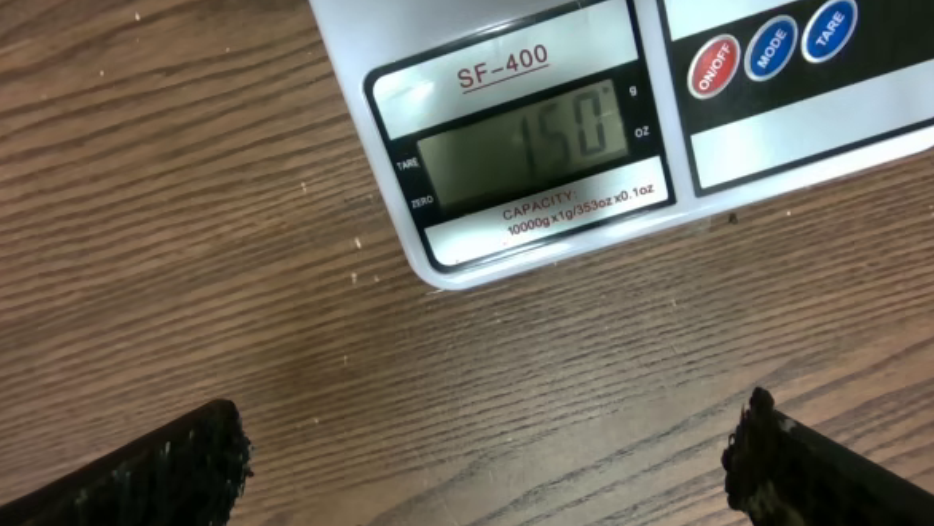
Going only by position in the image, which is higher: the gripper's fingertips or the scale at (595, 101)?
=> the scale at (595, 101)
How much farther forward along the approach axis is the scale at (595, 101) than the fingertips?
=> 2.5 inches
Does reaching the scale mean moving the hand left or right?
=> right
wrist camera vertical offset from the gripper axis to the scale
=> 1.9 inches up
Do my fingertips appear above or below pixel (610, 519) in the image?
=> above
